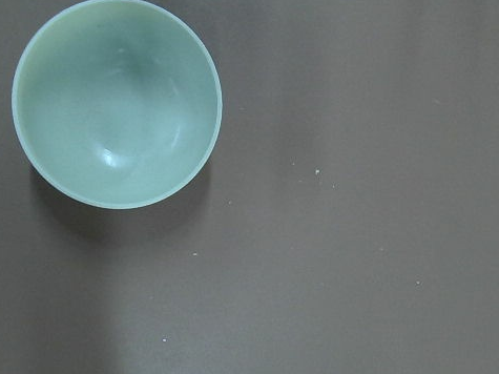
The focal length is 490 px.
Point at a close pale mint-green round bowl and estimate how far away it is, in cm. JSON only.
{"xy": [117, 90], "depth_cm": 36.5}
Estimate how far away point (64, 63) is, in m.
0.34
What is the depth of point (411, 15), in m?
0.38
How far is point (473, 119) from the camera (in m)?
0.39
